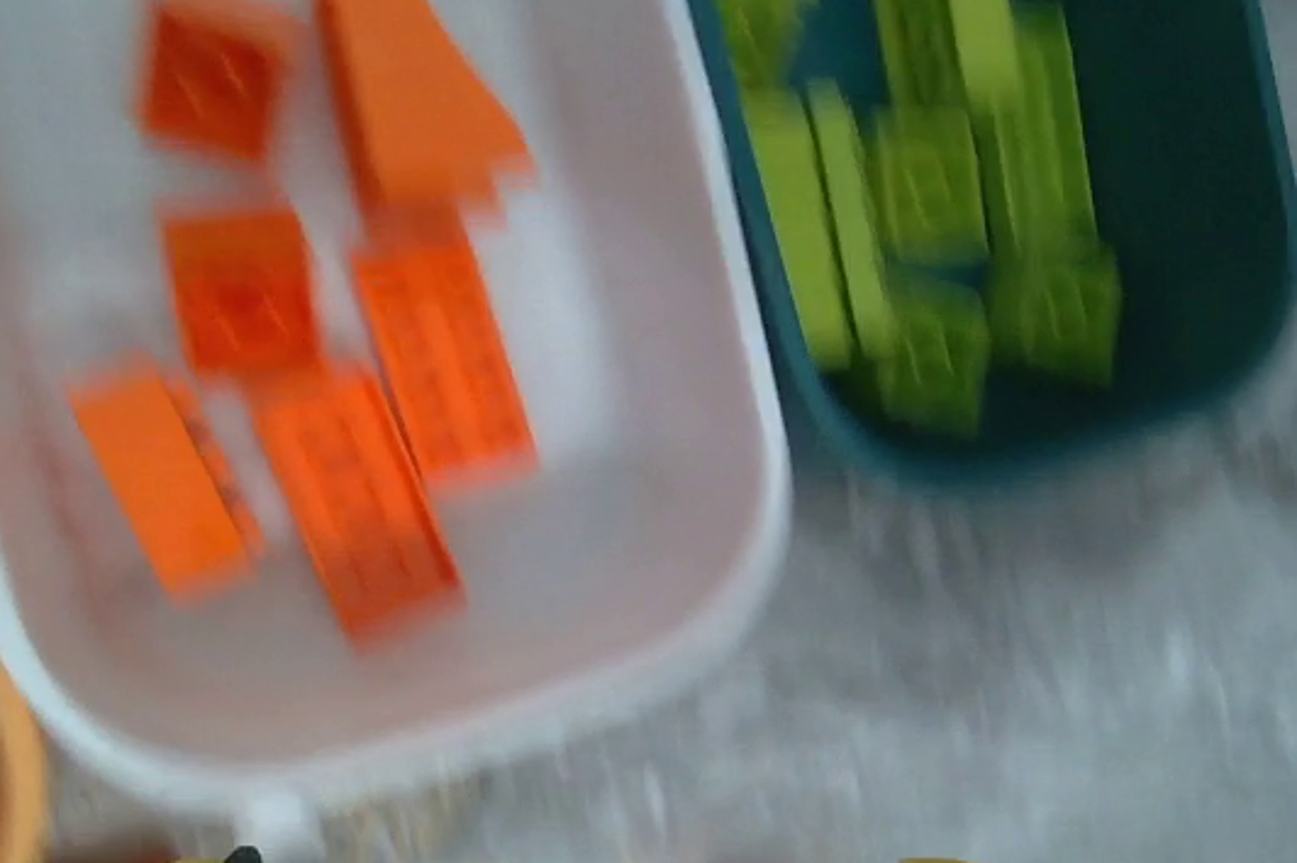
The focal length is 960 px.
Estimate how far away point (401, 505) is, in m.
0.239
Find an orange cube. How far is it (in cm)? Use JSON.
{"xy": [218, 59], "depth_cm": 21.6}
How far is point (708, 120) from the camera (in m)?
0.208
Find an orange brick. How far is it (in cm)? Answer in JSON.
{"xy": [347, 479], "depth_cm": 23.5}
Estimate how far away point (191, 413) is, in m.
0.209
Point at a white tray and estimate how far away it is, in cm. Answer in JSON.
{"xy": [6, 176], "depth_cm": 21.6}
